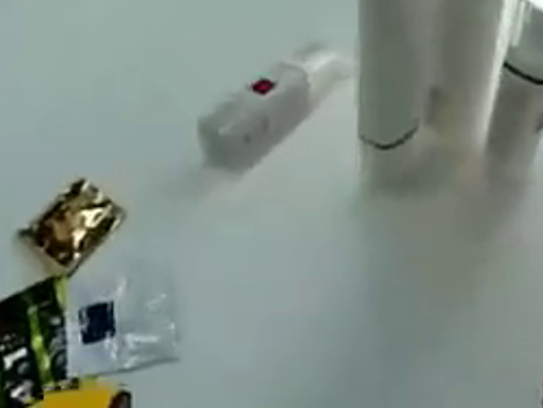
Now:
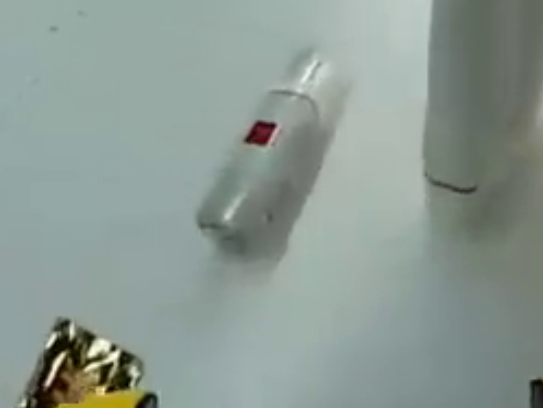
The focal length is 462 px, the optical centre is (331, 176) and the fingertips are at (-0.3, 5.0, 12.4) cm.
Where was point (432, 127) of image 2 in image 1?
[362, 88]
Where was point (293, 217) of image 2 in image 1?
[268, 147]
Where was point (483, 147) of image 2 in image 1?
[395, 117]
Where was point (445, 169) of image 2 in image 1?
[367, 127]
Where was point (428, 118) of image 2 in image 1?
[359, 90]
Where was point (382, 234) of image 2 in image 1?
[325, 173]
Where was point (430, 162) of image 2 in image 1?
[360, 123]
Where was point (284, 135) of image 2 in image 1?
[277, 91]
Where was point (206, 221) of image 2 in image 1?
[204, 129]
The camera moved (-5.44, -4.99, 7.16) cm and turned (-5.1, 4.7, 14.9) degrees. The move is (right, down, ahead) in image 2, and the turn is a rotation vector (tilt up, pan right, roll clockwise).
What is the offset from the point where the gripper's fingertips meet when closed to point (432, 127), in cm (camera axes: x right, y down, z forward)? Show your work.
In image 1: (362, 88)
Lens distortion: small
With the camera's turn undone = (362, 88) rotated by (5.1, -4.7, -14.9) degrees = (295, 45)
Parallax in x = 295 - 432 = -137 px
Pixels from centre = 295 - 331 = -36 px
Depth = (focal length * move right - pixels from centre * move ahead) / parallax = (462 * (-5.44) - (-36) * 7.16) / (-137) = (-2513.28 - (-257.76)) / (-137) = -2255.52 / (-137) = 16.5 cm
Right of the camera = (x - centre x) * depth / focal length = (432 - 331) * 16.5 / 462 = 3.6 cm
Down from the camera = (y - centre y) * depth / focal length = (127 - 176) * 16.5 / 462 = -1.8 cm
Offset = (right, down, depth) - fingertips = (3.6, -1.8, 16.5) - (-0.3, 5.0, 12.4) = (3.9, -6.8, 4.1) cm
If I closed now, would that point be between the fingertips? no
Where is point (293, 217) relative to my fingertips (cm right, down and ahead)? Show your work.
In image 1: (268, 147)
Lens distortion: small
With the camera's turn undone = (268, 147) rotated by (5.1, -4.7, -14.9) degrees = (218, 128)
Parallax in y = 128 - 217 = -89 px
Pixels from centre = 128 - 176 = -48 px
Depth = (focal length * move down - pixels from centre * move ahead) / parallax = (462 * (-4.99) - (-48) * 7.16) / (-89) = (-2305.38 - (-343.68)) / (-89) = -1961.7 / (-89) = 22.0 cm
Right of the camera = (x - centre x) * depth / focal length = (293 - 331) * 22.0 / 462 = -1.8 cm
Down from the camera = (y - centre y) * depth / focal length = (217 - 176) * 22.0 / 462 = 2.0 cm
Offset = (right, down, depth) - fingertips = (-1.8, 2.0, 22.0) - (-0.3, 5.0, 12.4) = (-1.5, -3.0, 9.6) cm
If I closed now, would that point be between the fingertips? no
